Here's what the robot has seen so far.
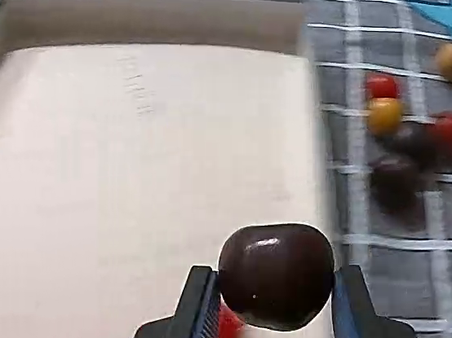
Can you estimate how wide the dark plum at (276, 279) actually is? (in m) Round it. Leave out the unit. 0.03
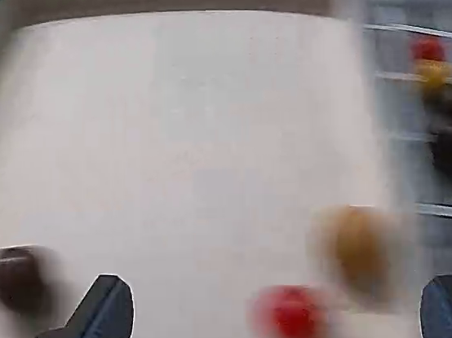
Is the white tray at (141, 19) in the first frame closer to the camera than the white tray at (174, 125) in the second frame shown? Nope.
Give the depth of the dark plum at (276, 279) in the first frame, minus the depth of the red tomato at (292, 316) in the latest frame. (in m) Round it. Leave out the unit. -0.05
